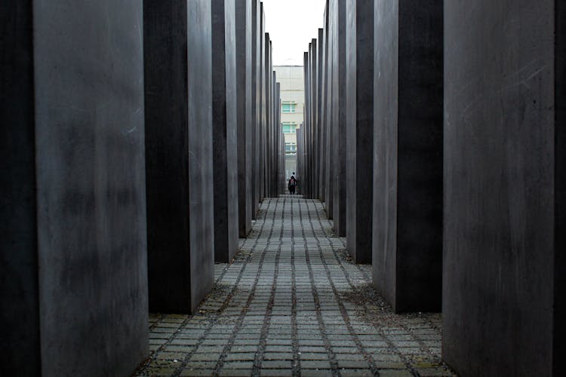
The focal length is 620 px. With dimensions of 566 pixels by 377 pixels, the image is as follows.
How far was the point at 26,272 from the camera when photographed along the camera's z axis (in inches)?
122

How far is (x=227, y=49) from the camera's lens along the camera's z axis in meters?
11.0

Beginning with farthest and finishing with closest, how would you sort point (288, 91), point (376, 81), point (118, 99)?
point (288, 91) > point (376, 81) > point (118, 99)

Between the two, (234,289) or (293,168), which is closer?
(234,289)

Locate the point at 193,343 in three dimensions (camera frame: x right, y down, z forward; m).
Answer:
(-0.81, 1.40, 5.62)

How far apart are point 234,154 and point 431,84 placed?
20.2ft

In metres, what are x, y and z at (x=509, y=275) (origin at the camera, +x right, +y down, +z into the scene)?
(1.28, 0.49, 3.54)

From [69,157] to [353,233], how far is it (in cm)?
819

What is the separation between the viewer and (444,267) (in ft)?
16.7

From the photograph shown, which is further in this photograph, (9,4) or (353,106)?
(353,106)

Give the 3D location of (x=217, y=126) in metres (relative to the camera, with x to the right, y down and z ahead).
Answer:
(-1.14, -1.08, 10.88)

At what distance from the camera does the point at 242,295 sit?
8.09 m

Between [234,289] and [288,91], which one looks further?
[288,91]

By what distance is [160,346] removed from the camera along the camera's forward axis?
18.0 ft

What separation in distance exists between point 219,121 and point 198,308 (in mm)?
4459

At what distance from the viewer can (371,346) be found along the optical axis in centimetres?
550

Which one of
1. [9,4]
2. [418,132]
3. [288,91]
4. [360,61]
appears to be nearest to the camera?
[9,4]

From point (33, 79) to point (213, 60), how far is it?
765 cm

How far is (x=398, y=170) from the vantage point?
687cm

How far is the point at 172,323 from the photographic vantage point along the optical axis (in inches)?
255

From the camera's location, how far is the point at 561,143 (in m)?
2.96

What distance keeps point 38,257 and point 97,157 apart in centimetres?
101

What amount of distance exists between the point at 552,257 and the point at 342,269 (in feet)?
24.3
